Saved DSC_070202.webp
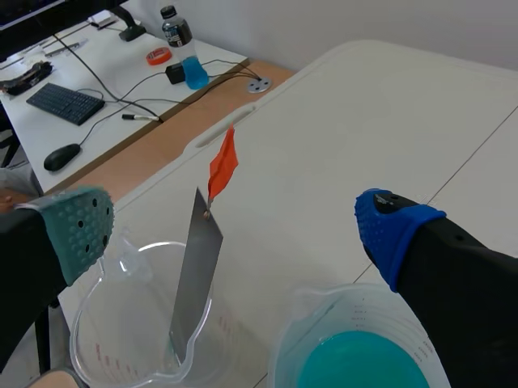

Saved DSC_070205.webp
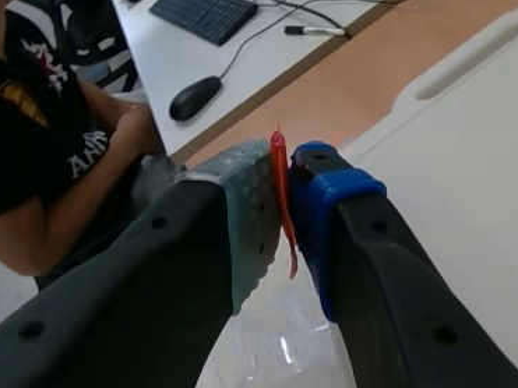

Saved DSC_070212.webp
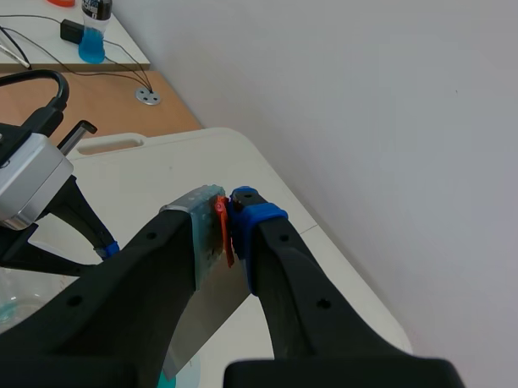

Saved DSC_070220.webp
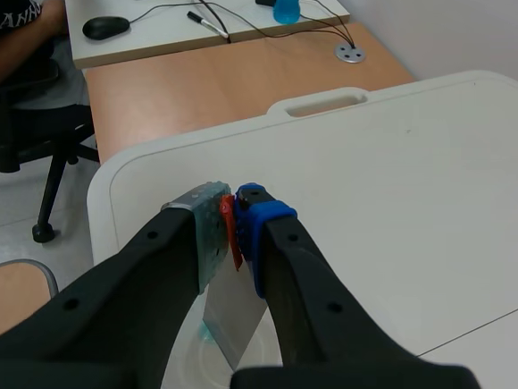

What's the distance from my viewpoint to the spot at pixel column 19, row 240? That's 126.4 centimeters.
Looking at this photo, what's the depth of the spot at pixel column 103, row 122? 65.5 centimeters.
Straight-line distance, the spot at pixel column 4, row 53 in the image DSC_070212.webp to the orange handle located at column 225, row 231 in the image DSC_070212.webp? My estimate is 97.3 centimeters.
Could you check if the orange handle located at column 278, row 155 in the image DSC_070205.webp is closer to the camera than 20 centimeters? yes
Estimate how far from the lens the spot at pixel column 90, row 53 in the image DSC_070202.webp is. It's 128.9 centimeters away.
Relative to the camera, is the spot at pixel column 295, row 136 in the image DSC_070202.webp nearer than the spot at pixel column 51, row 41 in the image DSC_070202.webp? yes
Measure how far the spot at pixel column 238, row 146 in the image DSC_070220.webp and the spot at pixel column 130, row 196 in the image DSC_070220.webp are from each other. Best guess: 11.5 centimeters.
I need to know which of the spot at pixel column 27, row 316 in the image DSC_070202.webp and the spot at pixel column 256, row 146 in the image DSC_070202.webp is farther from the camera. The spot at pixel column 256, row 146 in the image DSC_070202.webp sits farther back.
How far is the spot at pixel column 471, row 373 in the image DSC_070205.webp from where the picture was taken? Its depth is about 5.9 centimeters.
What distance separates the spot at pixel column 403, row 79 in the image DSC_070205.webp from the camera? Estimated at 70.8 centimeters.
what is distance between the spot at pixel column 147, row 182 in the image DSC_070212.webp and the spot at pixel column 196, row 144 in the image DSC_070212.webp That's roughly 13.6 centimeters.
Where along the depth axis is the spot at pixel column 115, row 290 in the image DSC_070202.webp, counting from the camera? Estimated at 22.8 centimeters.
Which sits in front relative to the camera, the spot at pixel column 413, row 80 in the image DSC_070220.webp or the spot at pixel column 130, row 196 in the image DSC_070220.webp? The spot at pixel column 130, row 196 in the image DSC_070220.webp, by the look of it.
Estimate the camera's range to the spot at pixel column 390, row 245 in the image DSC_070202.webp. The camera is 9.5 centimeters from the spot at pixel column 390, row 245 in the image DSC_070202.webp.
